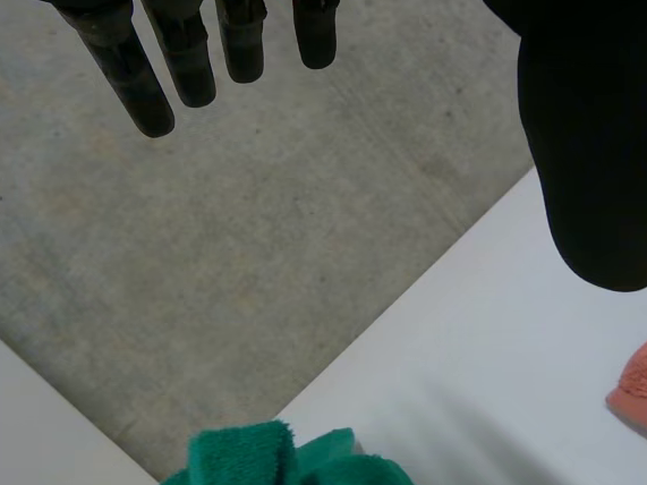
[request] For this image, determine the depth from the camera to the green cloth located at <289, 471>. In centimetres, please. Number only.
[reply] 24.9
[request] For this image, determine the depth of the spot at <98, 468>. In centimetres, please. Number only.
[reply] 54.3
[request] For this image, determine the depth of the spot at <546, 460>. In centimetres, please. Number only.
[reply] 27.3
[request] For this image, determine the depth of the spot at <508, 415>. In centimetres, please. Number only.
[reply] 32.5
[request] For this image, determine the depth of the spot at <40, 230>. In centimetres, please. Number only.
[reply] 58.3
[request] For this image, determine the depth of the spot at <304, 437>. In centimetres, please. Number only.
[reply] 52.9
